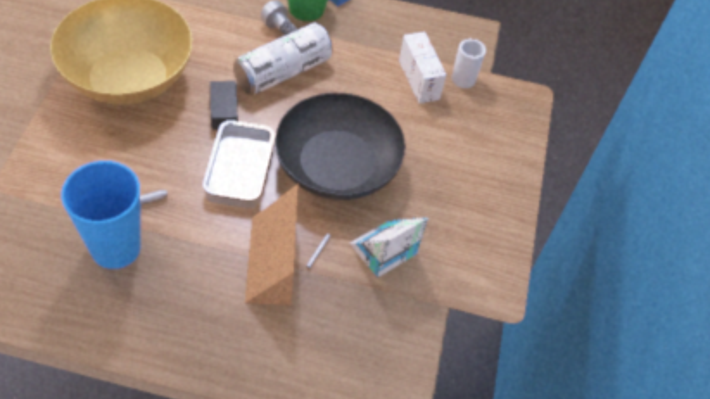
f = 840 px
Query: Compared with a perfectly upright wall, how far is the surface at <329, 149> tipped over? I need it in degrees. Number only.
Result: 90
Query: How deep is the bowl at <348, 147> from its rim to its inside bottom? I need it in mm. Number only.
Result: 38
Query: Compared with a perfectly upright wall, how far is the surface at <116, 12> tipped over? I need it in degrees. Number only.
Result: 27
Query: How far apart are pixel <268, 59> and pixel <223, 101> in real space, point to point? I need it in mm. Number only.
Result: 81
